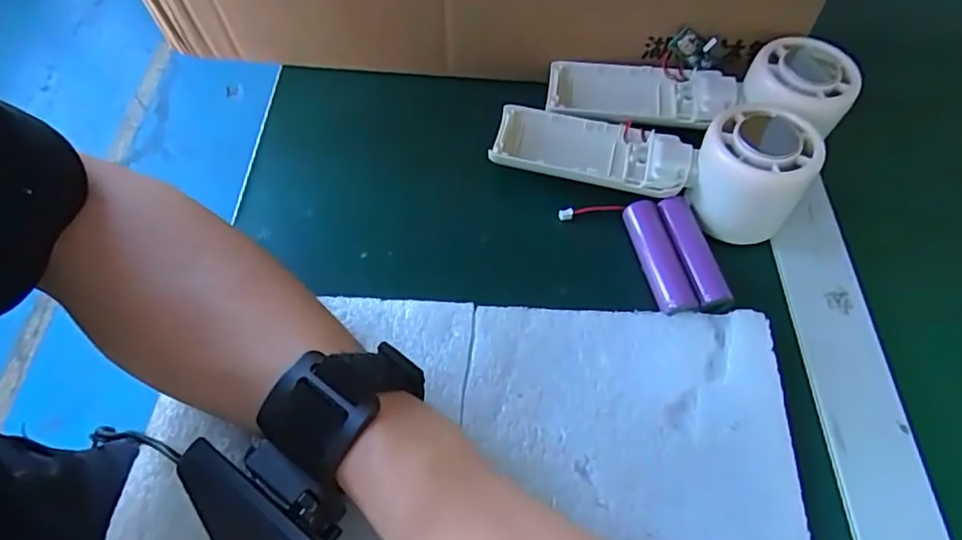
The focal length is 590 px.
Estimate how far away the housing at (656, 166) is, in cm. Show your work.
Edge pixels: (503, 107), (797, 205)
True span ≈ 16.9 cm
Apparent span = sqrt((797 - 503)^2 + (205 - 107)^2) = 310 px
Depth = focal length * true span / apparent span = 590 * 16.9 / 310 = 32.2 cm
